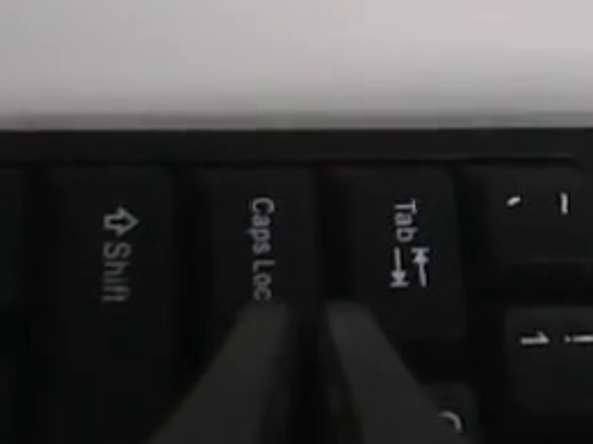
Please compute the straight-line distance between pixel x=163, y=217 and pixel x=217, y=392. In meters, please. Just about 0.05 m.
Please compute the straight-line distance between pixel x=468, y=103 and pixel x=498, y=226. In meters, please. Just about 0.03 m.
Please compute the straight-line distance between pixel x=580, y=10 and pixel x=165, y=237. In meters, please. Just about 0.09 m.
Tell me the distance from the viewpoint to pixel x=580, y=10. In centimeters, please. Roughly 19 cm.
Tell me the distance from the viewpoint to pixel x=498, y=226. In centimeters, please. Approximately 15 cm.
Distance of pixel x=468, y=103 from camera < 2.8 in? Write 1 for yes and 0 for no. 0
